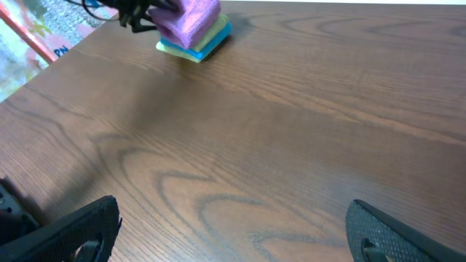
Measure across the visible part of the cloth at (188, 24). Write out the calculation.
True size ≈ 13.2 cm
Edges: (155, 24), (212, 24)
Size in pixels = 212 − 155 = 57 px
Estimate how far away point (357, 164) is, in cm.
32.9
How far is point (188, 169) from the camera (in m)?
0.398
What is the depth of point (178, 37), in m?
0.520
